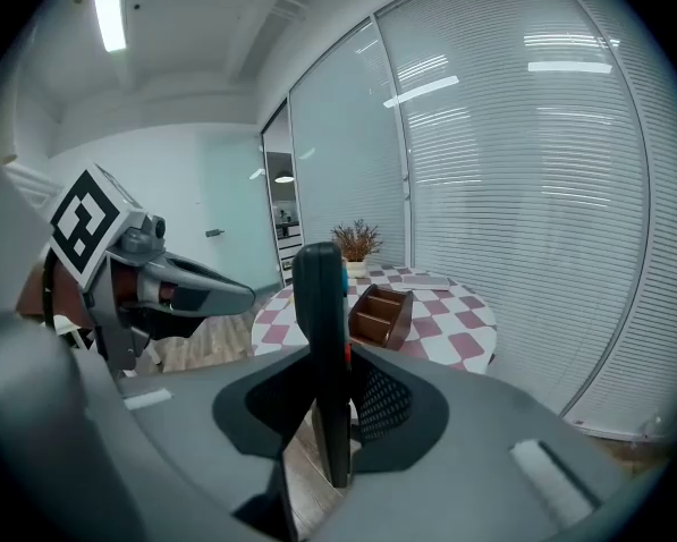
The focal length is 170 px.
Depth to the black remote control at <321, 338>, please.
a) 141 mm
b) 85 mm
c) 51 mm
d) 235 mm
b
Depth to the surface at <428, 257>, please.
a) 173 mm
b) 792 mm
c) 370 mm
b
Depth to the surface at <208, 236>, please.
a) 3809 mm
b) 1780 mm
b
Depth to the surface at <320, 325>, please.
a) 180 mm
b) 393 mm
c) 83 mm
c
